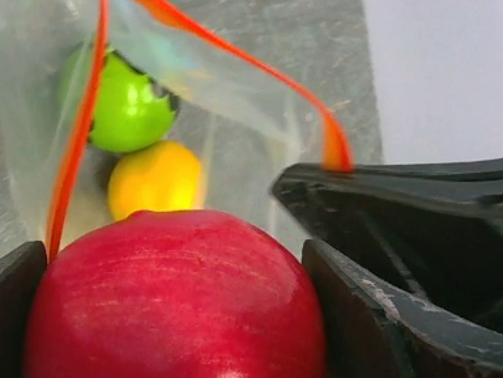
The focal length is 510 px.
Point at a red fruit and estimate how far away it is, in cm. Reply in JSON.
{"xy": [174, 347], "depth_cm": 9.6}
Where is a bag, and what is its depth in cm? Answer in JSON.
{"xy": [58, 22], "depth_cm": 35.9}
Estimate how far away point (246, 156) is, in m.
0.498
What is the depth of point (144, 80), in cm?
31.9
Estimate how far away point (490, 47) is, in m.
0.637
